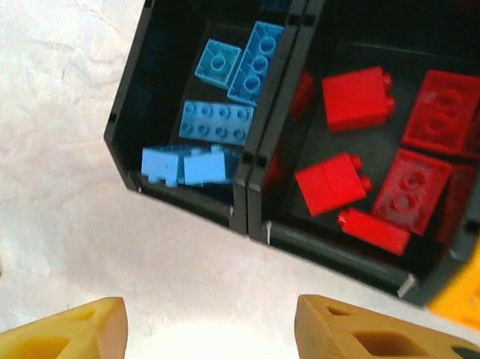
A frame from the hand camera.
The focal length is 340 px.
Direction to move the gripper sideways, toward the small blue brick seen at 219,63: right.
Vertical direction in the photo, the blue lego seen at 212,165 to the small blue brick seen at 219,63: up.
